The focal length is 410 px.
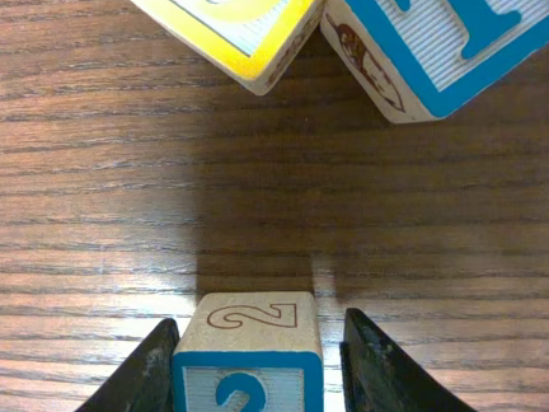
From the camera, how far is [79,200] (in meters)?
0.106

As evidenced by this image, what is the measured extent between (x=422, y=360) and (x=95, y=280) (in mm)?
89

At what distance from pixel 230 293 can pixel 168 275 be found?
17 millimetres

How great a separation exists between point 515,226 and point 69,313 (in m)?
0.118

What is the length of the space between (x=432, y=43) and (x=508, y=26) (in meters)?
0.012

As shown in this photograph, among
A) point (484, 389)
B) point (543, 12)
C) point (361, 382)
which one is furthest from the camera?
point (484, 389)

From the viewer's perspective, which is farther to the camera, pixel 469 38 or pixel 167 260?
pixel 167 260

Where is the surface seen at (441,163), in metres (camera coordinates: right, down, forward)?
(0.040, -0.010, 0.101)

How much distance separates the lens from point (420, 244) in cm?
10.5

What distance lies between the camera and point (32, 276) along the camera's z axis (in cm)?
11.0

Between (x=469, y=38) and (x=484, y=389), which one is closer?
(x=469, y=38)

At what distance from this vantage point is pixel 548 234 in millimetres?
103

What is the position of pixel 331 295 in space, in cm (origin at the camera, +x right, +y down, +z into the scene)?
(1.4, 2.3, 10.8)

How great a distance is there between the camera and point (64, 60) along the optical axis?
0.328 ft

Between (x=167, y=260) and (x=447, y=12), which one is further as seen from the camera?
(x=167, y=260)

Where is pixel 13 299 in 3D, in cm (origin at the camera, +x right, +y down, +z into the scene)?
(-7.3, 2.6, 11.1)

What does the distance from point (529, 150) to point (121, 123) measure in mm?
99

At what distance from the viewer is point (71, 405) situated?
0.116 metres

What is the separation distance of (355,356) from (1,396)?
0.339ft

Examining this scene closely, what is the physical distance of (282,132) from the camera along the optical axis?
0.101 metres

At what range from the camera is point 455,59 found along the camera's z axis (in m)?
0.068

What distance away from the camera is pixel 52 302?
0.111m

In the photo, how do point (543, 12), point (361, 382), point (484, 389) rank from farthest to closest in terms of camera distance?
point (484, 389) → point (361, 382) → point (543, 12)
